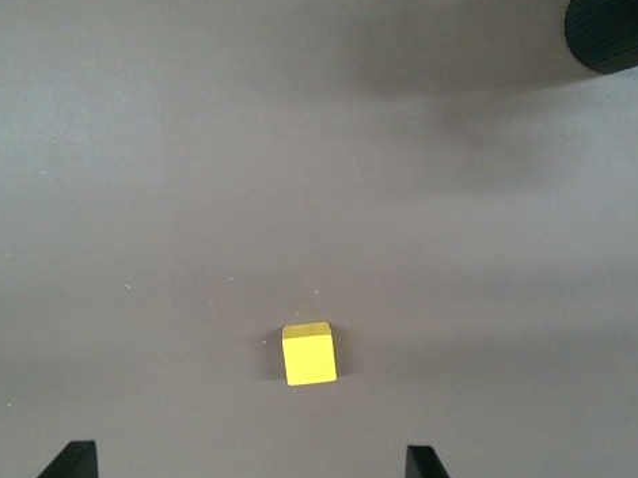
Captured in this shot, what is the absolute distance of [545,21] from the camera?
1.760 ft

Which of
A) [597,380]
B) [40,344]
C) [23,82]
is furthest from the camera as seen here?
[597,380]

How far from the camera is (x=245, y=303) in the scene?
556 mm

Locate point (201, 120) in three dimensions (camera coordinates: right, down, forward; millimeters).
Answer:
(-119, -119, 531)

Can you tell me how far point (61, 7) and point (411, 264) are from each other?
1.427 ft

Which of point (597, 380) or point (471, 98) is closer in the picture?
point (471, 98)

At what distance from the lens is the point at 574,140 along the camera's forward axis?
55.3cm

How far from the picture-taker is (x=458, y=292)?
1.858ft

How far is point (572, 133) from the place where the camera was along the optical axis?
551 mm

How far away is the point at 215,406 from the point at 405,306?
0.776ft

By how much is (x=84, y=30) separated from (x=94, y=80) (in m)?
0.048

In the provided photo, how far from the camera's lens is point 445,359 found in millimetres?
575

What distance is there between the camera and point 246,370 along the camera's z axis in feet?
1.857

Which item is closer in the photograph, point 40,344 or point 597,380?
point 40,344

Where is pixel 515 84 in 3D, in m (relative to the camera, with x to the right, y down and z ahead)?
(0.195, -0.153, 0.542)

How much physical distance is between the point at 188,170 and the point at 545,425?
482 millimetres

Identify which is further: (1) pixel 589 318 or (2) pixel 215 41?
(1) pixel 589 318

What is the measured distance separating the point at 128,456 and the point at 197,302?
0.201 metres

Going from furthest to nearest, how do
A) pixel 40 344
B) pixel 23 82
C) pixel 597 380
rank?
pixel 597 380 > pixel 40 344 > pixel 23 82

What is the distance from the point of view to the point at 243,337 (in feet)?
1.841

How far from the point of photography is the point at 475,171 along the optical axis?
551 millimetres

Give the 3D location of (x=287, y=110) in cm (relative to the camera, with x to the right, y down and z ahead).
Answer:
(-3.3, -12.8, 53.4)

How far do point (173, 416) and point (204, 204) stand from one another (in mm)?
239
